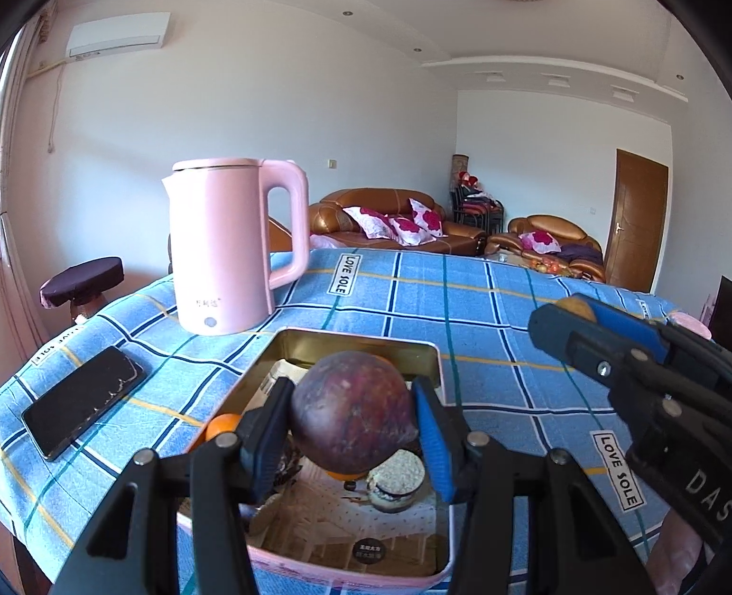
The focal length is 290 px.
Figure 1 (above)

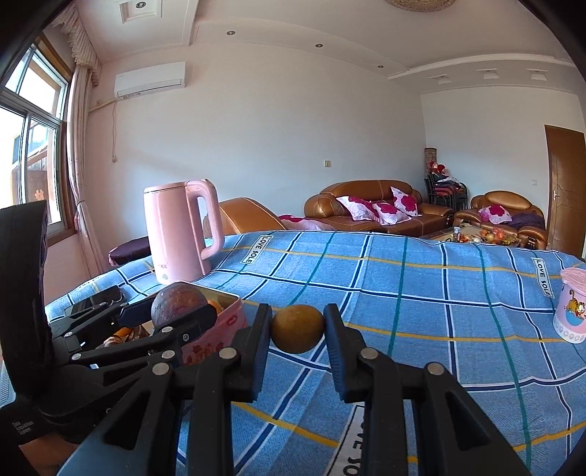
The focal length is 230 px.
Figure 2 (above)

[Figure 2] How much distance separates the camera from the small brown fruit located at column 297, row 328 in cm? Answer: 10.6 cm
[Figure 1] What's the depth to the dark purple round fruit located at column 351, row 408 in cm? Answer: 9.1 cm
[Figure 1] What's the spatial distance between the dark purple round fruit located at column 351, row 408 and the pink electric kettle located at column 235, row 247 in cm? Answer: 28.6 cm
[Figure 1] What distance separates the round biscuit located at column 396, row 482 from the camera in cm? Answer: 14.1 cm
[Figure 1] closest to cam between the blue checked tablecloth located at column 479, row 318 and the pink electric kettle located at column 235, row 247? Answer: The pink electric kettle
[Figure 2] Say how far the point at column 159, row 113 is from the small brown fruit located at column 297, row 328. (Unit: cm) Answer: 261.9 cm
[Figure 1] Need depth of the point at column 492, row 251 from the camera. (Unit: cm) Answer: 315.3 cm
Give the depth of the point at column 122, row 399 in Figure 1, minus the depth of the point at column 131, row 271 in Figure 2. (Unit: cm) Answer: -25.3 cm
